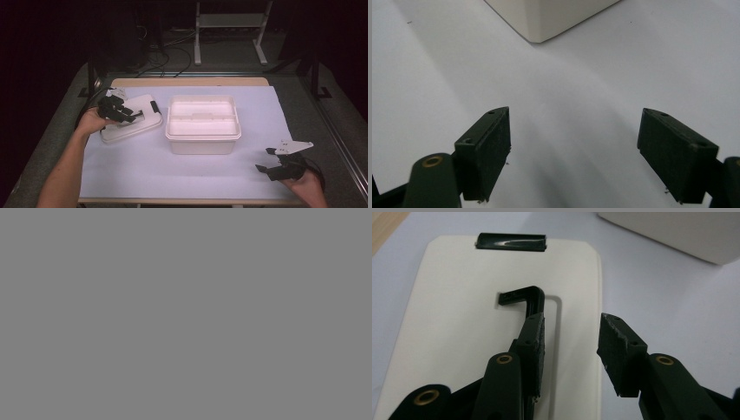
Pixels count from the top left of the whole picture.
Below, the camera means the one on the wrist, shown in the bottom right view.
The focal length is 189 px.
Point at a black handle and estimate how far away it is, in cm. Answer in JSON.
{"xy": [521, 293], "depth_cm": 15.6}
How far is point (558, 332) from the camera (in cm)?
16.1
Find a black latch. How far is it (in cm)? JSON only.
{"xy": [511, 241], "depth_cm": 18.5}
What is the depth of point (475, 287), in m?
0.174
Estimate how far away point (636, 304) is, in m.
0.194
